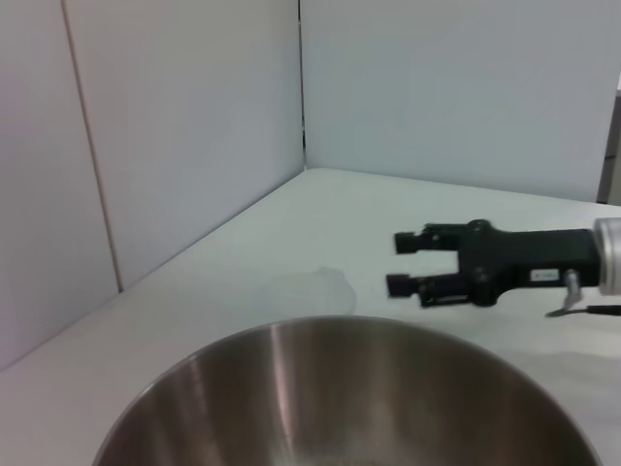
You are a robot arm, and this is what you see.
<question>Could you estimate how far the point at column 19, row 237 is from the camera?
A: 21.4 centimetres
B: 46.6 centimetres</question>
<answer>B</answer>
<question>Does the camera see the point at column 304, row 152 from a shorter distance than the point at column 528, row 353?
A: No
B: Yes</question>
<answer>A</answer>
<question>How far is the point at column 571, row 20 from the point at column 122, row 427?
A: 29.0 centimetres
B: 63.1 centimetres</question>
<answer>B</answer>
